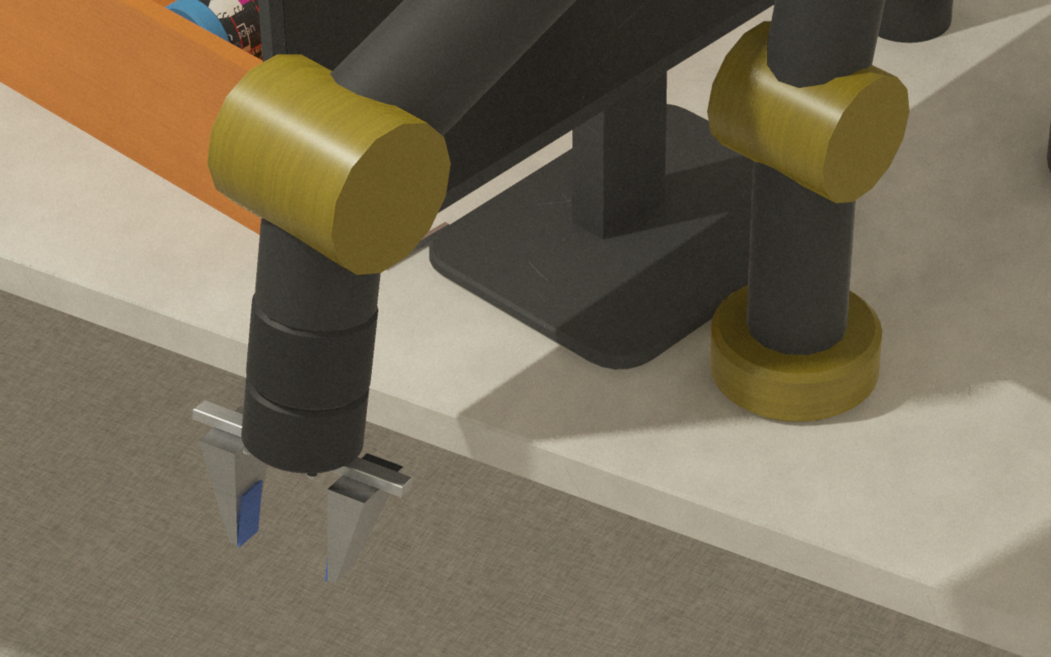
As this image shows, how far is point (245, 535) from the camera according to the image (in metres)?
1.508

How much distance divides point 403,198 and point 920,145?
0.657 m

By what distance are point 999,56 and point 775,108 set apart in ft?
1.420

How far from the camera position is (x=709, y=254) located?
186.6 centimetres

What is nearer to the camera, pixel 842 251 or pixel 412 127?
pixel 412 127

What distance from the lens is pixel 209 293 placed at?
6.099 feet

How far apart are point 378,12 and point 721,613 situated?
1052 millimetres

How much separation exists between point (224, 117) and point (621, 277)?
1.646 ft

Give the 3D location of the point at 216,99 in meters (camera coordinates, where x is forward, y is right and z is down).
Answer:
(1.865, -0.183, -0.135)

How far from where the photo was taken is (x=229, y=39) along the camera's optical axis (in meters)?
1.993

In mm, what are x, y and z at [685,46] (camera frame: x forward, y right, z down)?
(1837, 93, -164)

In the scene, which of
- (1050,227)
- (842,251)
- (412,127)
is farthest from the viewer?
(1050,227)

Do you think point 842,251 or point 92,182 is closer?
point 842,251

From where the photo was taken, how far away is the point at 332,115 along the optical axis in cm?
136.7

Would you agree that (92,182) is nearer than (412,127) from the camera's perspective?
No

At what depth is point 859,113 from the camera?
164.5 centimetres

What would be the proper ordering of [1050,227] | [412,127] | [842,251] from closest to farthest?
[412,127] < [842,251] < [1050,227]

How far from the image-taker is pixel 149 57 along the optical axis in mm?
1895

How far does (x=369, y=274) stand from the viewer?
55.50 inches

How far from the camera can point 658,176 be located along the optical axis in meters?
1.894

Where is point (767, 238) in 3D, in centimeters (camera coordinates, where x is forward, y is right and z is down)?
(171.3, 13.1, -4.9)

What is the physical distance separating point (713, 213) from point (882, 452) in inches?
8.88

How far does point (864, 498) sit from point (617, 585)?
0.891 meters
